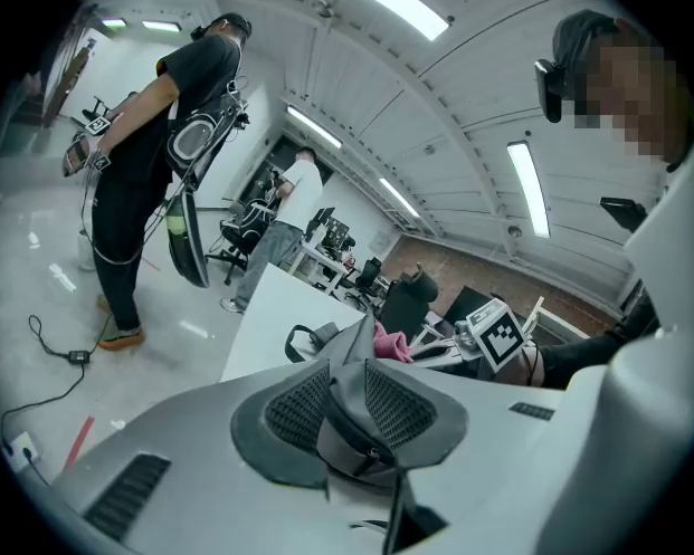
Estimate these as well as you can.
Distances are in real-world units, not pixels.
Quick check: how far is the point at x=452, y=265 from the point at x=440, y=329?
161 cm
How far from the point at x=199, y=312 is the point at x=348, y=128?
382 cm
what is distance of the point at x=430, y=136 to the camera
181 cm
Tell me the distance from the viewpoint to the point at x=199, y=312.
105 cm
Work out how far the point at x=440, y=329 is from the camera's viewpoint.
301 cm
